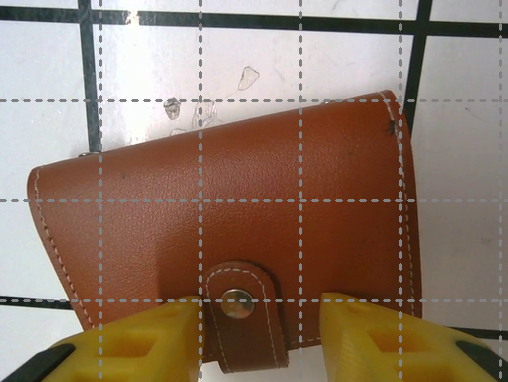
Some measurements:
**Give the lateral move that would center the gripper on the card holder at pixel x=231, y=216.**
Roughly 0.3 inches to the left.

